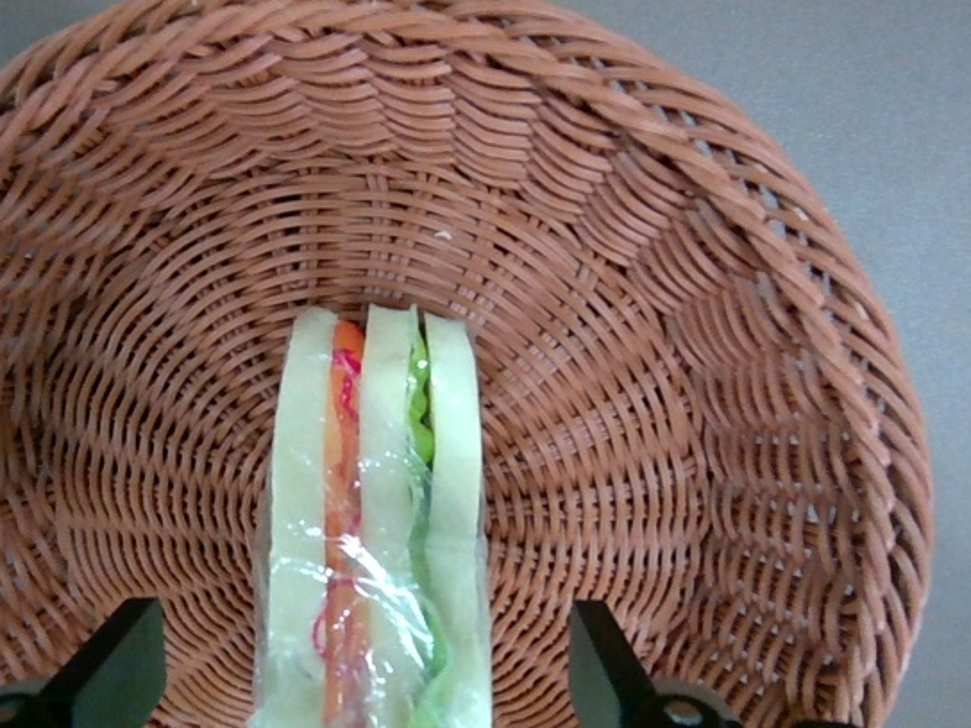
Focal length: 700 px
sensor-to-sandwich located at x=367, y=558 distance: 16 centimetres
